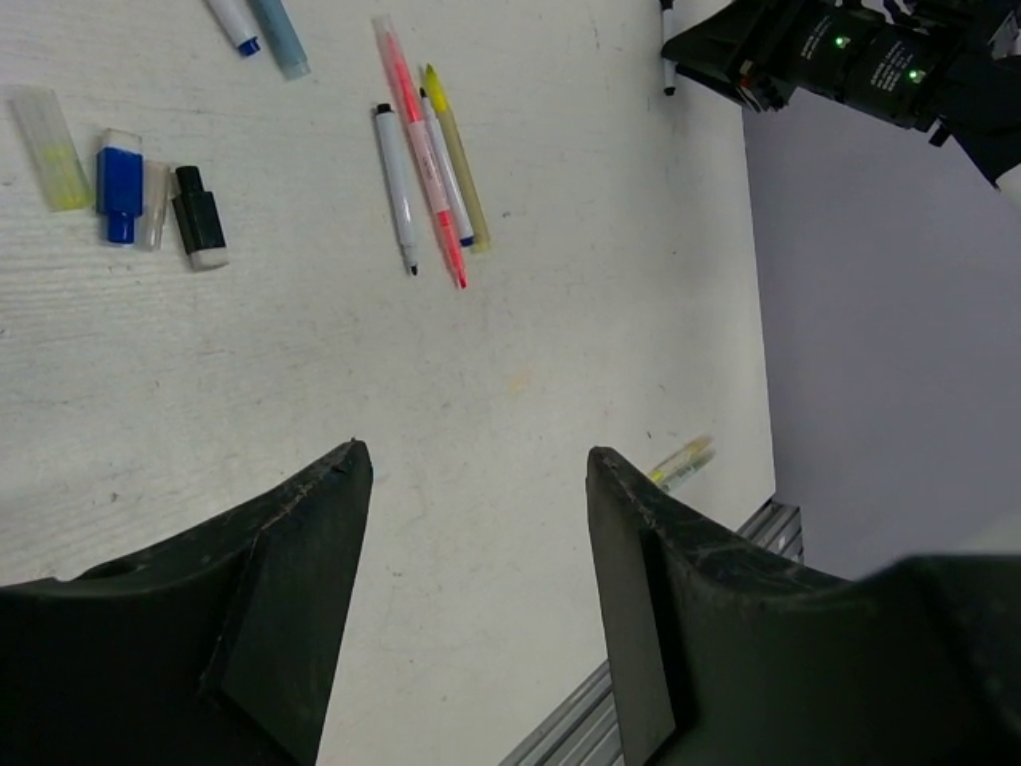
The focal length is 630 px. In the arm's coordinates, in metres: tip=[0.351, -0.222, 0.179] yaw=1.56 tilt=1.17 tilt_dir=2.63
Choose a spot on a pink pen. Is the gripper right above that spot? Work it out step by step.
Pink pen: pixel (399, 75)
Going straight down, the gripper lands at: (190, 441)
Error right in the image ≈ 0.095 m
Error up in the image ≈ 0.191 m
Image right, in the arm's axes = (cos(yaw), sin(yaw)) = (cos(1.56), sin(1.56)) = (0.011, 1.000)
Image up, in the arm's axes = (-sin(yaw), cos(yaw)) = (-1.000, 0.011)
Move = error right × image right + error up × image up = 0.095 × (0.011, 1.000) + 0.191 × (-1.000, 0.011) = (-0.190, 0.097) m
New position = tip + move = (0.351, -0.222) + (-0.190, 0.097) = (0.161, -0.125) m
Distance to move = √((-0.190)² + 0.097²) = 0.213 m
Lined up (within 0.02 m)? 0.213 ≥ 0.02, so no
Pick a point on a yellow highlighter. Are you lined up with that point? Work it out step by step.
Yellow highlighter: pixel (434, 86)
Going straight down, the gripper lands at: (190, 441)
Error right in the image ≈ 0.118 m
Error up in the image ≈ 0.193 m
Image right, in the arm's axes = (cos(yaw), sin(yaw)) = (cos(1.56), sin(1.56)) = (0.011, 1.000)
Image up, in the arm's axes = (-sin(yaw), cos(yaw)) = (-1.000, 0.011)
Move = error right × image right + error up × image up = 0.118 × (0.011, 1.000) + 0.193 × (-1.000, 0.011) = (-0.192, 0.120) m
New position = tip + move = (0.351, -0.222) + (-0.192, 0.120) = (0.159, -0.102) m
Distance to move = √((-0.192)² + 0.120²) = 0.226 m
Lined up (within 0.02 m)? 0.226 ≥ 0.02, so no
